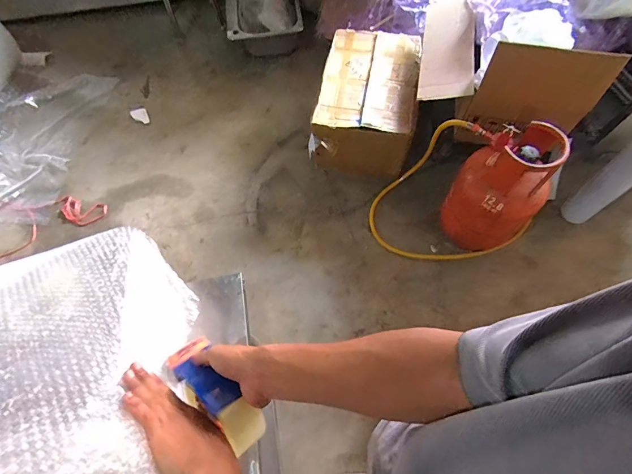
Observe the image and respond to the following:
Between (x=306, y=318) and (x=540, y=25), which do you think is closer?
(x=540, y=25)

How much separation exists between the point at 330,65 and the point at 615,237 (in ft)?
4.537

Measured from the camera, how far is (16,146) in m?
1.816

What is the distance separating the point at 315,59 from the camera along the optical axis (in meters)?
1.998

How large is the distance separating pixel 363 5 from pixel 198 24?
95.2 centimetres

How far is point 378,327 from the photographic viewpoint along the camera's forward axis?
4.536 ft

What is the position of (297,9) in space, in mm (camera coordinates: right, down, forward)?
(-100, -1265, 1998)

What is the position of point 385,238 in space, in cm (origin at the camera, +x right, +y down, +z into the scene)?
(31.1, 0.9, 162.0)

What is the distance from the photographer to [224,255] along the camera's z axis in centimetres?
155.6

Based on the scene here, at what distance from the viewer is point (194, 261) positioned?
1562mm

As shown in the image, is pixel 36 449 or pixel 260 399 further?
pixel 260 399

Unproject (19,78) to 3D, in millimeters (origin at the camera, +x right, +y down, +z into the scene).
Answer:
(-1572, -842, 1910)

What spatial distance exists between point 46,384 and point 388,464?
41.6 cm

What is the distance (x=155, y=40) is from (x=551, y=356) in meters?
2.429

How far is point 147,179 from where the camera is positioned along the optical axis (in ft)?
5.655

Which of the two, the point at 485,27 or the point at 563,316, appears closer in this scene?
the point at 563,316

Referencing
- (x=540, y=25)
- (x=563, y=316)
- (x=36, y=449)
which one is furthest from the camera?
(x=540, y=25)

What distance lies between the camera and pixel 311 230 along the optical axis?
153.2cm

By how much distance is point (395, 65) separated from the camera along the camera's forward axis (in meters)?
1.597

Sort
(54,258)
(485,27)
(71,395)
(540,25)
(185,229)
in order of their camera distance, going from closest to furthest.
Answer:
1. (71,395)
2. (54,258)
3. (540,25)
4. (485,27)
5. (185,229)

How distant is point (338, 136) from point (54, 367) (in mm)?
1252

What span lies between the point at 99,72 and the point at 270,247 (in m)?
1.543

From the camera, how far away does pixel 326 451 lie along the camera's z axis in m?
1.237
